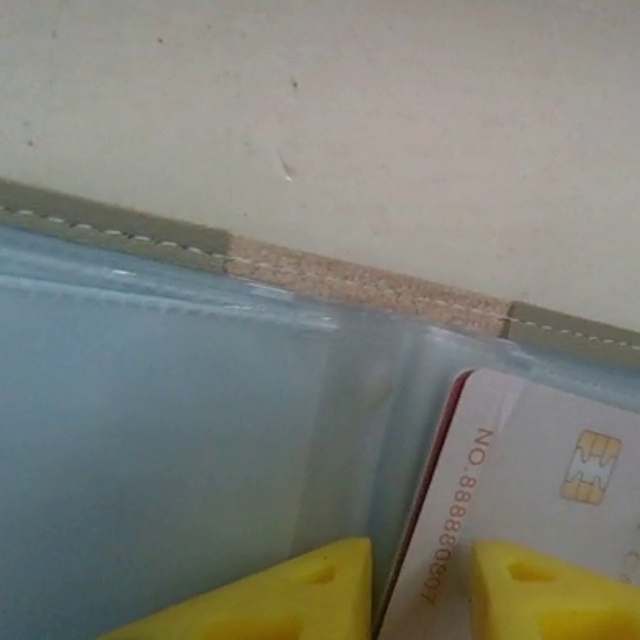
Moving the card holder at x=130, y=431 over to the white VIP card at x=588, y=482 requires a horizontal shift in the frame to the right.
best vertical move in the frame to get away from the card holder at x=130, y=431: down
